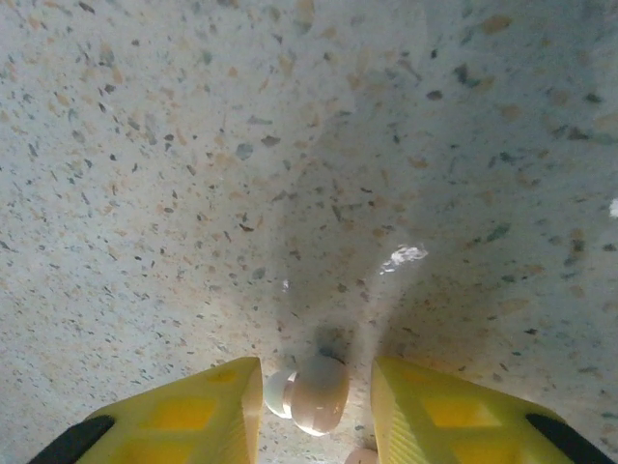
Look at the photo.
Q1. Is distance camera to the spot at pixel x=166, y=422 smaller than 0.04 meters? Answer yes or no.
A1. No

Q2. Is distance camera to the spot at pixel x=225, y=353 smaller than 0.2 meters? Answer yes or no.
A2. Yes

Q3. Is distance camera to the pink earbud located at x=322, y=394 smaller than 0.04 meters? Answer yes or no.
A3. No

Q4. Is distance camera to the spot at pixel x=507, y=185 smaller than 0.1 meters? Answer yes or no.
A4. Yes

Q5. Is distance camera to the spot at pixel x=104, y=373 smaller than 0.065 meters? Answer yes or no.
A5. No

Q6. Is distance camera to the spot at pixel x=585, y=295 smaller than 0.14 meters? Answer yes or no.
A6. Yes

